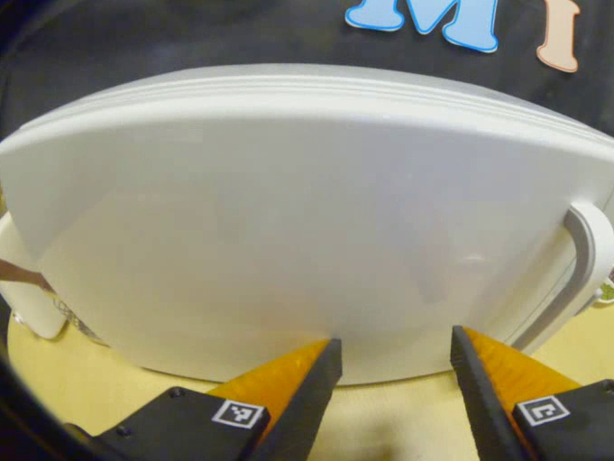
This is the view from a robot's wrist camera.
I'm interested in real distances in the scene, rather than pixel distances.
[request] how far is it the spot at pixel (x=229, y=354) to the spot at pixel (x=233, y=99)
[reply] 0.168 metres
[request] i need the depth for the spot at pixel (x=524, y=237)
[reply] 0.105 metres
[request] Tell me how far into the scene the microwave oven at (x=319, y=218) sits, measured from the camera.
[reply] 0.100 metres
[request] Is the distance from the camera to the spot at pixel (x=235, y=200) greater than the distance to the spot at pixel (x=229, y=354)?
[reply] nope
